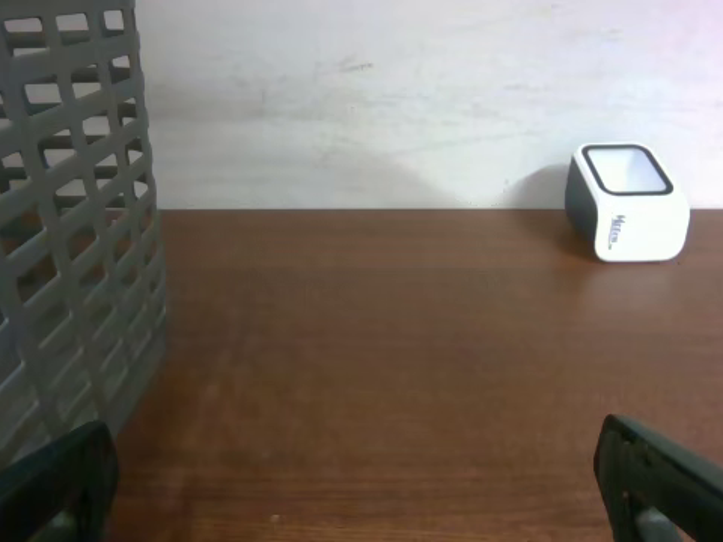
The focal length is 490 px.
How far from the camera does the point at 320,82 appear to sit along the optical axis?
559 mm

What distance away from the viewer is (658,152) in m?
0.573

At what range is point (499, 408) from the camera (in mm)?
327

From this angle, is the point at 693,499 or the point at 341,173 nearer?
the point at 693,499

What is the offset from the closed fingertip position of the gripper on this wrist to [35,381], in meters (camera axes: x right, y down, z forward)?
(-0.145, 0.016, 0.122)

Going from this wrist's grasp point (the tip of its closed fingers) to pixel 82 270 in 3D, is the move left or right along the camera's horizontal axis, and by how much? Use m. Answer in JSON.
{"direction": "left", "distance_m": 0.141}

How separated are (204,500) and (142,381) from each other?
0.341 feet

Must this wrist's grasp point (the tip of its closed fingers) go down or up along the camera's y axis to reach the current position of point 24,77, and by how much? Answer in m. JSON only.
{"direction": "up", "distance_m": 0.115}

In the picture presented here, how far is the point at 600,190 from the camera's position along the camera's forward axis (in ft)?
1.588

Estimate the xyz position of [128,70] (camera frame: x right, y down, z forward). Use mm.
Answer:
(-135, -116, 281)

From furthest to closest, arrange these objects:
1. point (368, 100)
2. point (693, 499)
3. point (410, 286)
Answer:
point (368, 100)
point (410, 286)
point (693, 499)

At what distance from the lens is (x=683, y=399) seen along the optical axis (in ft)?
1.081

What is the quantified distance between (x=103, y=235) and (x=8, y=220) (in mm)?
69

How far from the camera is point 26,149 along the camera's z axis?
0.674ft

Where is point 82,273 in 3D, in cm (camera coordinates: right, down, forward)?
(-14.2, 0.1, 24.7)

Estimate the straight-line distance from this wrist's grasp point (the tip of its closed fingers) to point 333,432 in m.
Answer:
0.229

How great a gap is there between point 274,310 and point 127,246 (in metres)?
0.157

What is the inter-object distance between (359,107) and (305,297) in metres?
0.251

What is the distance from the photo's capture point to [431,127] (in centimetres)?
57.6

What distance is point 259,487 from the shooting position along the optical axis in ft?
0.917

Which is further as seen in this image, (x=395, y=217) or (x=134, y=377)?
(x=395, y=217)

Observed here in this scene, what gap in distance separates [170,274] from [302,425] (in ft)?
0.824

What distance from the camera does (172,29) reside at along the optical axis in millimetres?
541

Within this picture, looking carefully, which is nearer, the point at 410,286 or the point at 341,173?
the point at 410,286

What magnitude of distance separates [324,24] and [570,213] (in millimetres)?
341

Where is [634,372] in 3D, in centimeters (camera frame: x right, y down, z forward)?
(19.9, 7.4, 35.4)

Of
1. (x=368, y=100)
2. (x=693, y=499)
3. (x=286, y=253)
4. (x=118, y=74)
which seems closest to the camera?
(x=693, y=499)
